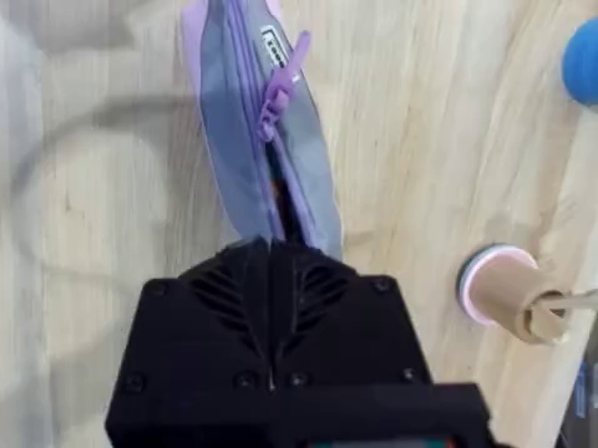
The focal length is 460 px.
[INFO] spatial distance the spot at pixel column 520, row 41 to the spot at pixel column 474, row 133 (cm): 8.3
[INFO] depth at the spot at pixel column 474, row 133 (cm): 41.0
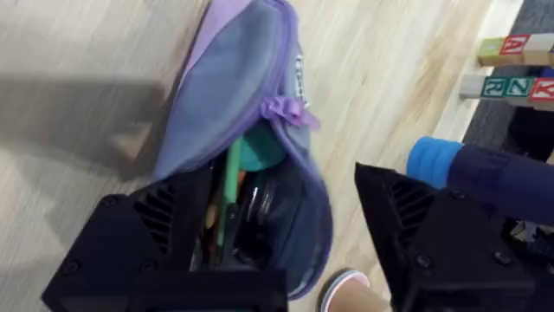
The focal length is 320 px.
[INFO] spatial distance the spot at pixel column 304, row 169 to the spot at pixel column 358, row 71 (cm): 18.3
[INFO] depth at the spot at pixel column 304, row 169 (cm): 20.1
